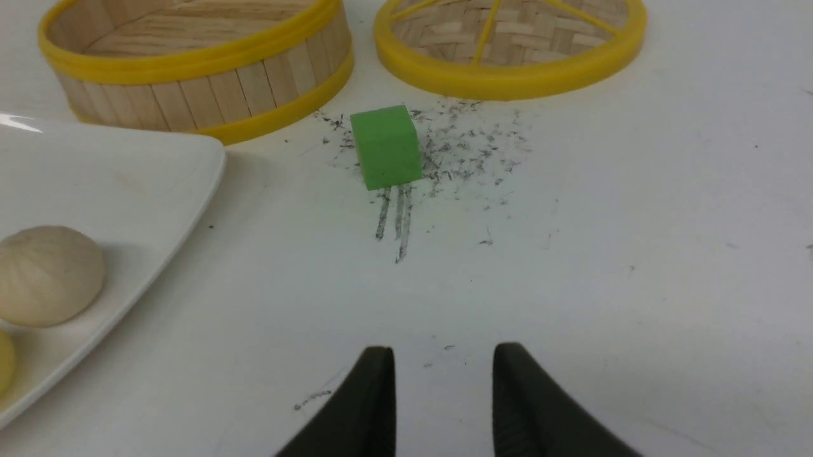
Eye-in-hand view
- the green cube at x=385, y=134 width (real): 36 millimeters
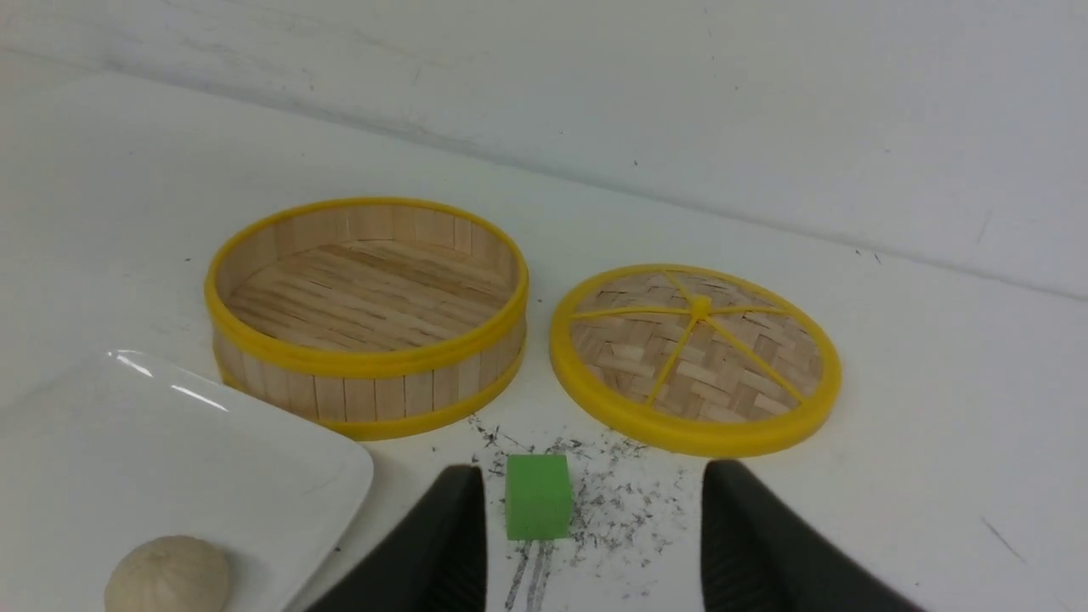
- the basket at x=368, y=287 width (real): 203 millimeters
